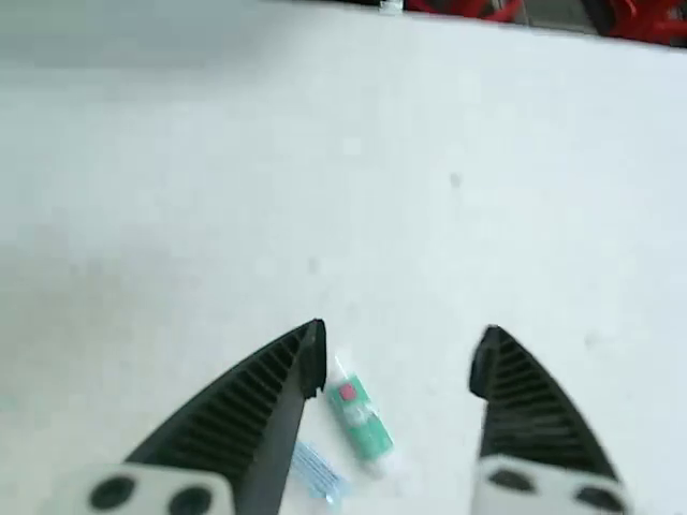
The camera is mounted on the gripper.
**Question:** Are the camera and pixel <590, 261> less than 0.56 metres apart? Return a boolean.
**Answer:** True

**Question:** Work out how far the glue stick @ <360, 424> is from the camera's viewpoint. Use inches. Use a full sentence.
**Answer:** The z-distance from the camera to the glue stick @ <360, 424> is 11.1 inches.

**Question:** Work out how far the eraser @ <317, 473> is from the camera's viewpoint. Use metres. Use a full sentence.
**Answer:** Along the camera's viewing axis, the eraser @ <317, 473> is 0.271 metres out.

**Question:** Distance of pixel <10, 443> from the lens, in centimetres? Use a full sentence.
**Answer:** From where the picture was taken, pixel <10, 443> is about 26.1 centimetres away.

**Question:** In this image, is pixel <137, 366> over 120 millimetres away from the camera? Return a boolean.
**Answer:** True

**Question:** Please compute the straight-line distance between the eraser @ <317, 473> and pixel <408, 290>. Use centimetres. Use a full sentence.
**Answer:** The eraser @ <317, 473> and pixel <408, 290> are 12.8 centimetres apart.

